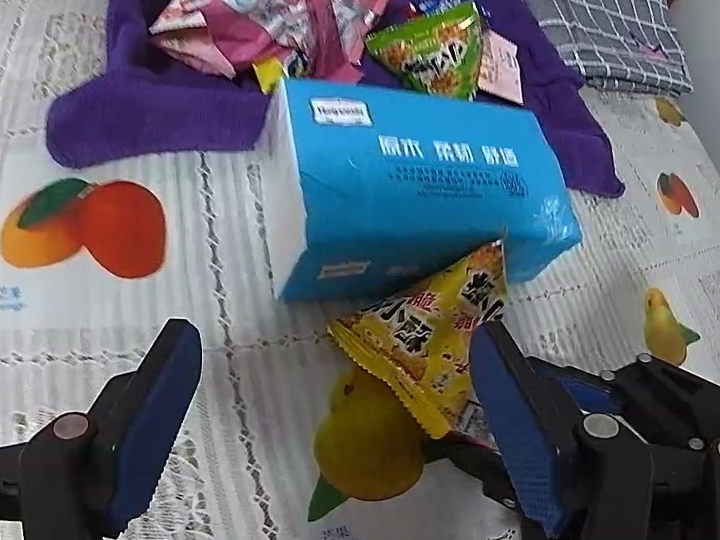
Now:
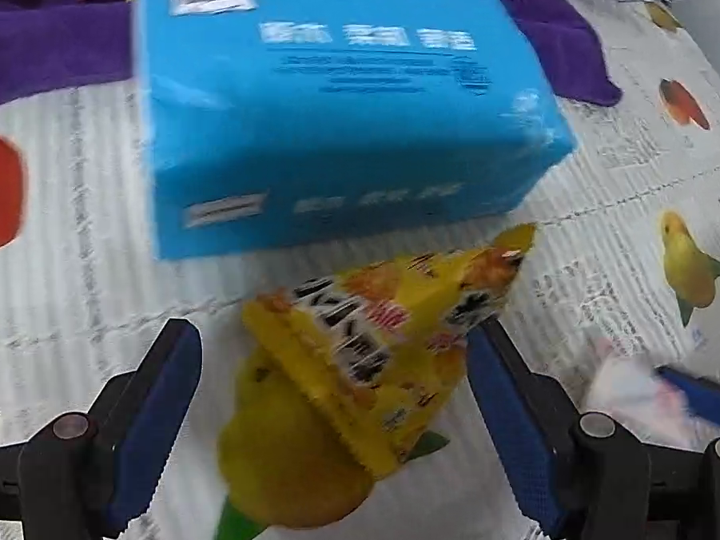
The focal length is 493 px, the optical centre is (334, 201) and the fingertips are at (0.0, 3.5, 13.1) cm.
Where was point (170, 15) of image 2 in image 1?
[313, 123]
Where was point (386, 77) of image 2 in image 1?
[458, 186]
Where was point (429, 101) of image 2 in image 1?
[486, 204]
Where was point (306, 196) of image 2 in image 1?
[395, 265]
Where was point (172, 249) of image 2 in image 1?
[290, 292]
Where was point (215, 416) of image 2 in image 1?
[313, 417]
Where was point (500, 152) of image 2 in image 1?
[530, 242]
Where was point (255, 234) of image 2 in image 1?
[354, 286]
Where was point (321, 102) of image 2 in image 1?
[416, 202]
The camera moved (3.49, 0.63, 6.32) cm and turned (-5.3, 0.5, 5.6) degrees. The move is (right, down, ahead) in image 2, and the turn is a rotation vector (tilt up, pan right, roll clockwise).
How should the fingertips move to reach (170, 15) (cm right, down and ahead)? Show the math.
Same point in image 1: (313, 123)
Lens distortion: too large to triangulate
Depth: about 13.7 cm
Right of the camera: about -5.0 cm
Down from the camera: about -5.7 cm
From the fingertips = (right, down, depth) - fingertips = (-5.0, -5.7, 13.7) - (0.0, 3.5, 13.1) = (-5.0, -9.2, 0.6) cm
Would closing now pinch that exact spot? no
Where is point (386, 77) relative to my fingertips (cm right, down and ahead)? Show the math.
Same point in image 1: (458, 186)
Lens distortion: small
With the camera's turn undone = (458, 186) rotated by (5.3, -0.5, -5.6) degrees = (450, 128)
Parallax in x = 450 - 386 = 64 px
Pixels from centre = 450 - 334 = 116 px
Depth = (focal length * move right - pixels from centre * move ahead) / parallax = (493 * 3.49 - 116 * 6.32) / 64 = (1720.57 - 733.12) / 64 = 987.45 / 64 = 15.4 cm
Right of the camera = (x - centre x) * depth / focal length = (386 - 334) * 15.4 / 493 = 1.6 cm
Down from the camera = (y - centre y) * depth / focal length = (77 - 201) * 15.4 / 493 = -3.9 cm
From the fingertips = (right, down, depth) - fingertips = (1.6, -3.9, 15.4) - (0.0, 3.5, 13.1) = (1.6, -7.4, 2.3) cm
Would closing now pinch that exact spot? no
